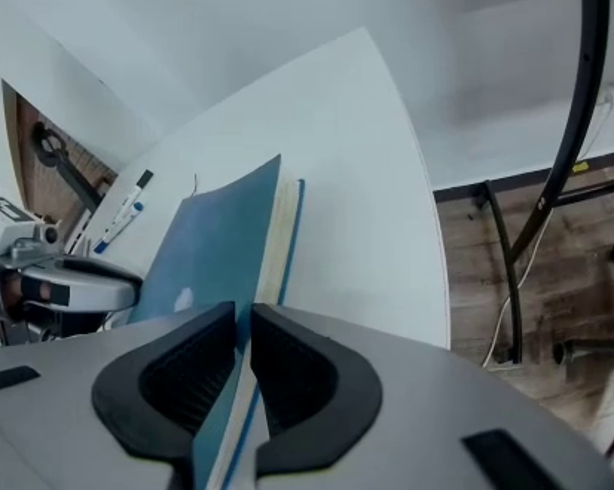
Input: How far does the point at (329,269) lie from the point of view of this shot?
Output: 12.7 cm
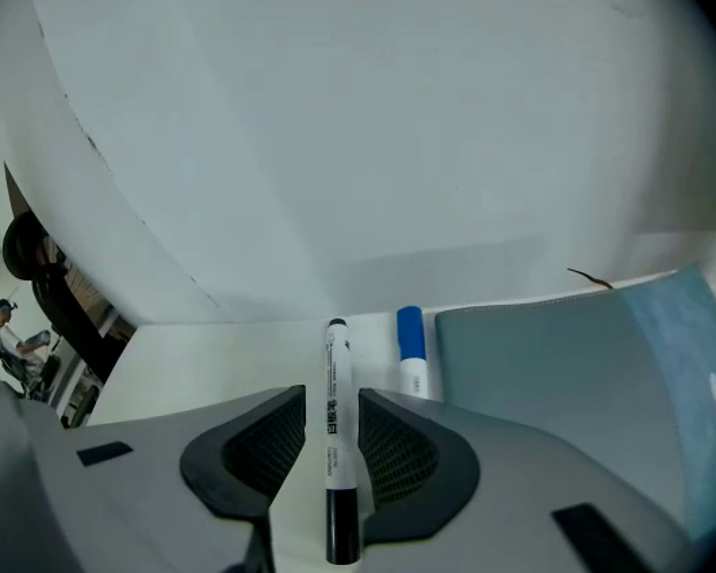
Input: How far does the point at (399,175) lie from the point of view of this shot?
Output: 9.6 cm
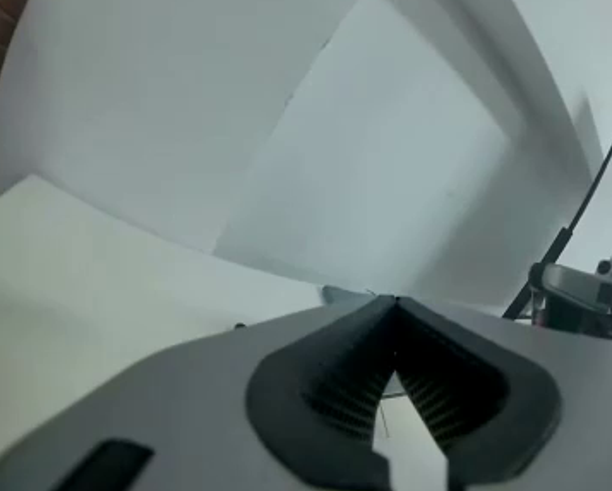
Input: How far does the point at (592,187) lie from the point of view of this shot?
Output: 44.4 cm
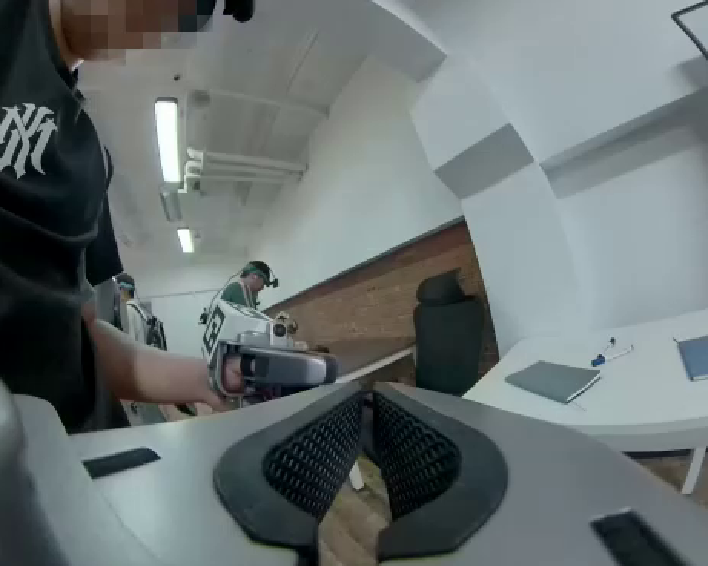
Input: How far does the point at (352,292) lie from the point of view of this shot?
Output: 222.7 cm
